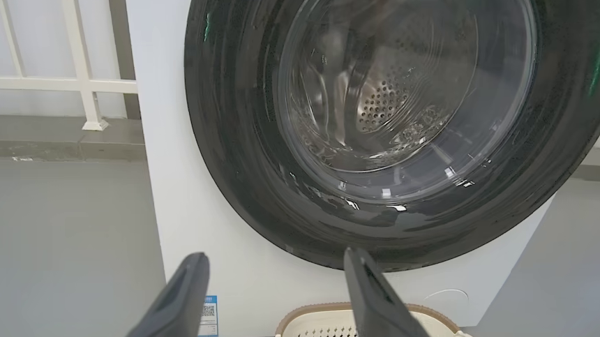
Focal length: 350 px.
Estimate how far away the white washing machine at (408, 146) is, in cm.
41.2
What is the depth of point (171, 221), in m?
0.450
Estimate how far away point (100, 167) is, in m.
1.157
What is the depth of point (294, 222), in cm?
43.9
